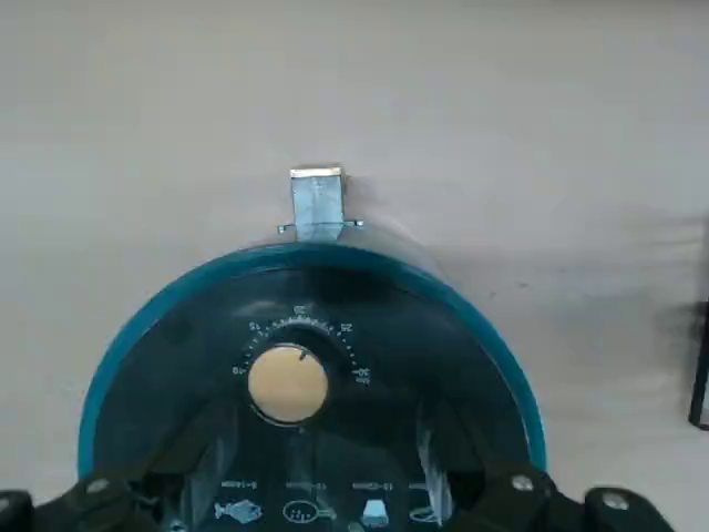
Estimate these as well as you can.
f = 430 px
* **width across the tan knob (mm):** 29
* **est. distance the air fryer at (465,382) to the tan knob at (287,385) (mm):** 75
